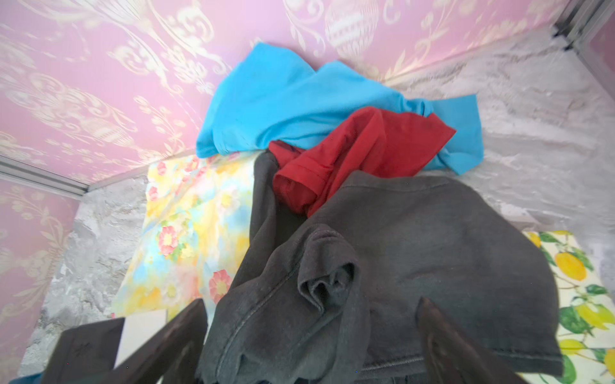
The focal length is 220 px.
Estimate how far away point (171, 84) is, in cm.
39.0
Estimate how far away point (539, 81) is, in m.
0.305
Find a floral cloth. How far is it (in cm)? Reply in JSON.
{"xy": [193, 245], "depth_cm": 37.9}
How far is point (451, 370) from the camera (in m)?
0.075
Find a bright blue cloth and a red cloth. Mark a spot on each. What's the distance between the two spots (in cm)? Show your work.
Bright blue cloth: pixel (276, 100), depth: about 31.2 cm
Red cloth: pixel (383, 143), depth: about 28.4 cm
Offset across the image: about 15.7 cm
Depth offset = 31.2 - 28.4 = 2.8 cm
Total distance = sqrt(offset across the image^2 + depth offset^2) = sqrt(15.7^2 + 2.8^2) = 15.9 cm
